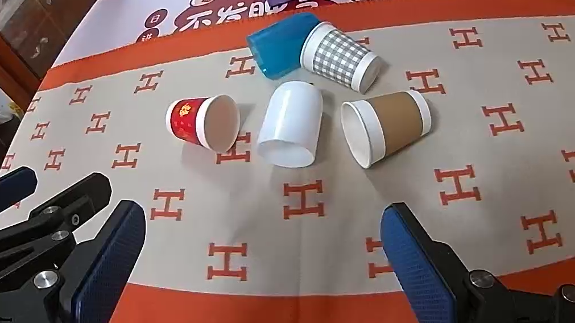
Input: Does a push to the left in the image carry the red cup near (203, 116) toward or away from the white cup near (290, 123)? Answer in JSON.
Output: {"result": "away from"}
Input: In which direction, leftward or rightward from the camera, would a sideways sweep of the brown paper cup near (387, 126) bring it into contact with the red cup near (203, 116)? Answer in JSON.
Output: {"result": "leftward"}
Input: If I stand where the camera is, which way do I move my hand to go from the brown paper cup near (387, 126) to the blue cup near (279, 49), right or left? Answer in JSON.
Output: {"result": "left"}
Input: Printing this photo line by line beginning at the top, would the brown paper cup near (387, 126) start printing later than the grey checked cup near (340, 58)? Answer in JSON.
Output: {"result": "yes"}
